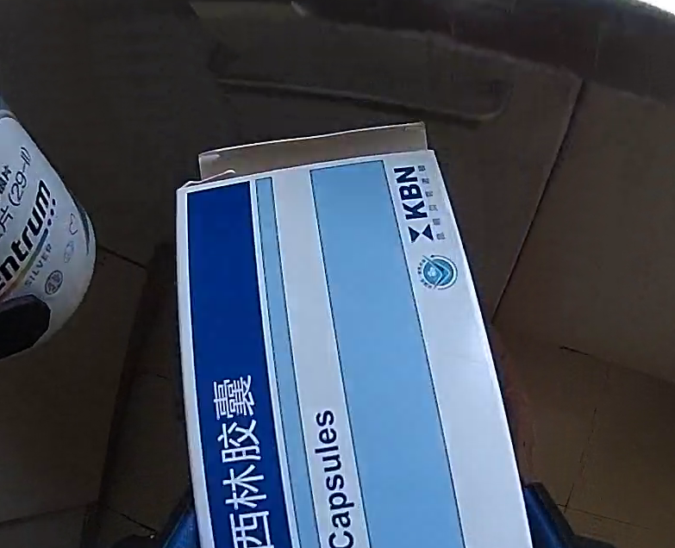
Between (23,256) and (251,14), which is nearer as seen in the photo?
(23,256)

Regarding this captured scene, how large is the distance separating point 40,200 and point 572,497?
85.1 centimetres

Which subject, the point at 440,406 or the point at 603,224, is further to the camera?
the point at 603,224

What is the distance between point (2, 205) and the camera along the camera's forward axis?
0.10 meters

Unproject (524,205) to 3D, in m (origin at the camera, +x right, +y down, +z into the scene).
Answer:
(0.109, -0.043, 0.299)

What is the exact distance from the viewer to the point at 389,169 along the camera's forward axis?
12.6 cm

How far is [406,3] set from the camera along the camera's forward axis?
126 millimetres

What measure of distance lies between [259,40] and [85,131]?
25.4cm

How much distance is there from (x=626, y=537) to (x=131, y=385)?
3.045 ft

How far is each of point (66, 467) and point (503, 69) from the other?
883 mm

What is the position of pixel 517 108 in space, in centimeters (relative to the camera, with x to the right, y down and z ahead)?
(7.0, -6.8, 19.8)

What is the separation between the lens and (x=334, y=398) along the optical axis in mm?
102

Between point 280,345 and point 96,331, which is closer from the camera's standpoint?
point 280,345

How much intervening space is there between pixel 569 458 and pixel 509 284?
1.432ft

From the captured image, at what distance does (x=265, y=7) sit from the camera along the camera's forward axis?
0.489 feet

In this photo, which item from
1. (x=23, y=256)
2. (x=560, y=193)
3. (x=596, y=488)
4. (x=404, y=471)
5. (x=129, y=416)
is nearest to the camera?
(x=404, y=471)

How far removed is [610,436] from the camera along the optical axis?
0.75m

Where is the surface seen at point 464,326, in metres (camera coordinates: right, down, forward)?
(0.026, 0.011, 0.107)

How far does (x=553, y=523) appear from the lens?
86 mm

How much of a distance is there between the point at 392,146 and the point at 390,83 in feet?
0.24

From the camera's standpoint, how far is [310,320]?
0.11m

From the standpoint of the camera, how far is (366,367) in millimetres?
105

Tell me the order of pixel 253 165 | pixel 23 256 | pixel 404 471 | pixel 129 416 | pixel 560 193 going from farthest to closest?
pixel 129 416, pixel 560 193, pixel 253 165, pixel 23 256, pixel 404 471
